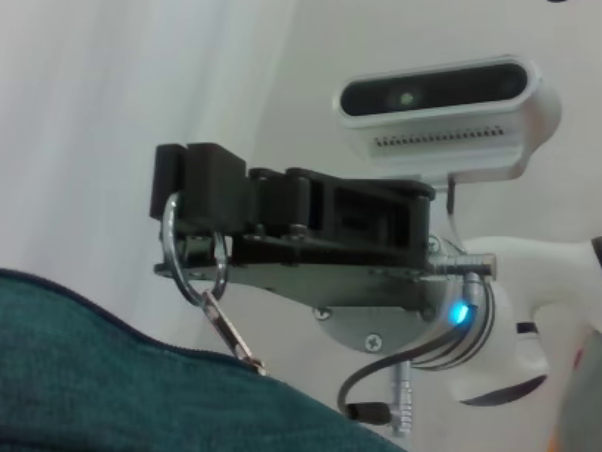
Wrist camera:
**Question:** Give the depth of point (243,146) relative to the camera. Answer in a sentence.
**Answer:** The z-distance from the camera to point (243,146) is 134.3 cm.

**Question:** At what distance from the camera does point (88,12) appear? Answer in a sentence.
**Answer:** Along the camera's viewing axis, point (88,12) is 75.4 cm out.

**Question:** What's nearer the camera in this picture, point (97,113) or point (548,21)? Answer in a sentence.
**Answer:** When point (97,113) and point (548,21) are compared by distance to the camera, the closer is point (97,113).

